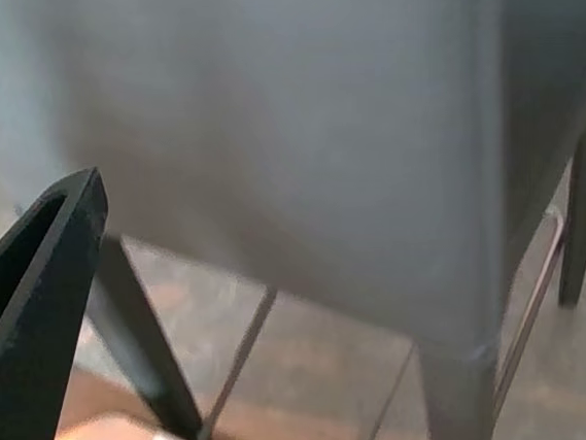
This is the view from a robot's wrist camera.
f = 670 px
what is distance of pixel [457, 83] to the camera
In cm, please. Round it. Format: JSON
=> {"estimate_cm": 20}
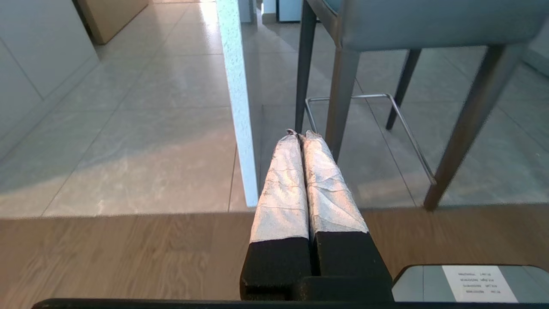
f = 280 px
what is distance of pixel [89, 167] to the camera
In cm, please. Round it. Format: JSON
=> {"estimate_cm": 103}
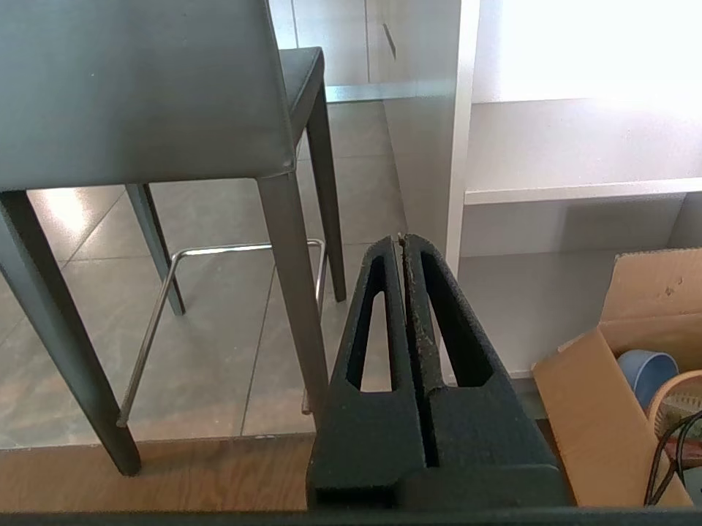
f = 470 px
what is distance of pixel [115, 64] to the camera
In cm, please. Round it. Format: JSON
=> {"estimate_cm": 42}
